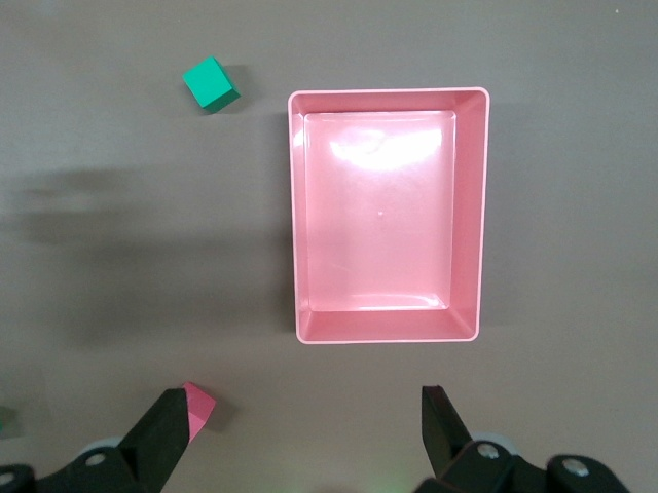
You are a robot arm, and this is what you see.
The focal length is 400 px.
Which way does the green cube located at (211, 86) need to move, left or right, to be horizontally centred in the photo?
right
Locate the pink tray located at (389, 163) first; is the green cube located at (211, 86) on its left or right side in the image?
left
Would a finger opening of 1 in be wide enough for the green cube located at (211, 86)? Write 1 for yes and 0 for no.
0
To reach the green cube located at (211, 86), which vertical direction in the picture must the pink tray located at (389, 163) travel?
up
